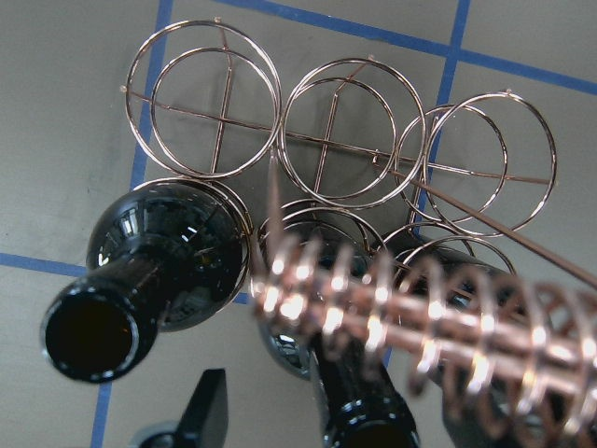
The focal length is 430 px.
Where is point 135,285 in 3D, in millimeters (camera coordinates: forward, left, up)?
(121, 46, -17)

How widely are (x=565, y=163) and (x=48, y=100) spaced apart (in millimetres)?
435

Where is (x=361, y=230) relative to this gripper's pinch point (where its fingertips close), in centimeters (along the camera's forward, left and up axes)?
(19.5, -3.8, 5.3)

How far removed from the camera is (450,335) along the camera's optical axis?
11.5cm

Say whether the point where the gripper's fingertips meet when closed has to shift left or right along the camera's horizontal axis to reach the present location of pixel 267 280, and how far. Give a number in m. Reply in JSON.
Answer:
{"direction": "left", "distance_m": 0.021}

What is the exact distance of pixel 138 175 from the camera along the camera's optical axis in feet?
1.151

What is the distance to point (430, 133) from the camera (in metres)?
0.366

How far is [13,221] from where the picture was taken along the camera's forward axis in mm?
348

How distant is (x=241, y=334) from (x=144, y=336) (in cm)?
26.8

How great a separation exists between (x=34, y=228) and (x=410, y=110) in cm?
32.3

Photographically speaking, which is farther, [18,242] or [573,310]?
[18,242]

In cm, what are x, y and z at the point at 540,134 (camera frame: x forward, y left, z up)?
(37.6, -20.9, 7.8)

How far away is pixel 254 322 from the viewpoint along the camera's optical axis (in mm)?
376

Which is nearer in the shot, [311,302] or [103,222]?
[311,302]

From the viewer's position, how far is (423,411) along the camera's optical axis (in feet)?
1.320

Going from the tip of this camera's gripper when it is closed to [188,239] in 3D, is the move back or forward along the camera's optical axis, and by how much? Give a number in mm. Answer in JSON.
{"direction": "forward", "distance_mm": 30}

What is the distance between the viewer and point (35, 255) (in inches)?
13.89

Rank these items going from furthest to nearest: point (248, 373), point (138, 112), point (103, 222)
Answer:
point (248, 373) → point (138, 112) → point (103, 222)

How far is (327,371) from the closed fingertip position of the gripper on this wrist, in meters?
0.011

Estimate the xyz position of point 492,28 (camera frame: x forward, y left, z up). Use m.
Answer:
(0.360, -0.160, 0.163)

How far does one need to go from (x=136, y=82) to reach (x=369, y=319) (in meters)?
0.303

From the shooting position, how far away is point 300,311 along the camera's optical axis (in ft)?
0.372

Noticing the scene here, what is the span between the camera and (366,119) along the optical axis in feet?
1.193

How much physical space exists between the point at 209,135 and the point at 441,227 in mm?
208

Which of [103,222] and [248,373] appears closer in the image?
[103,222]

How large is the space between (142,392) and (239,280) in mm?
208

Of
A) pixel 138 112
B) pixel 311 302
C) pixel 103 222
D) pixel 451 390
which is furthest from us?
pixel 138 112
